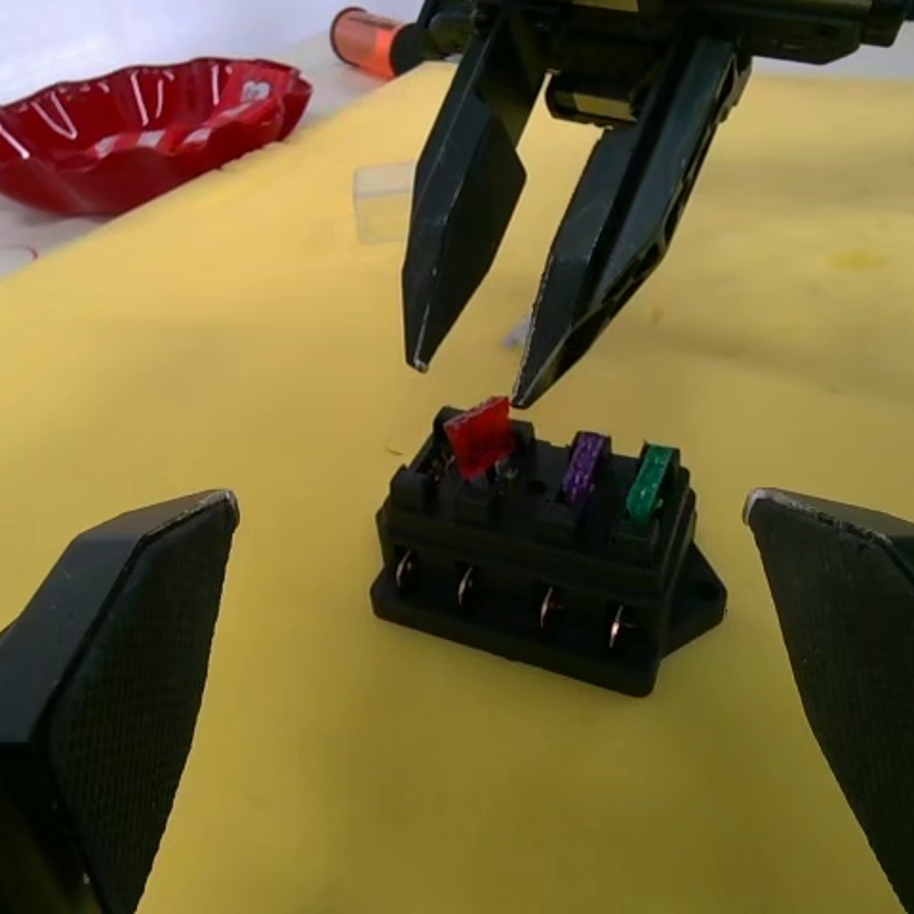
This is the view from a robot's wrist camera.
Query: So how far away from us is the fuse box in this picture (inches)? Number only.
Result: 6.0
Query: What's the minimum gripper opening that fits around the tilted red fuse (inches)? Number only.
Result: 0.6
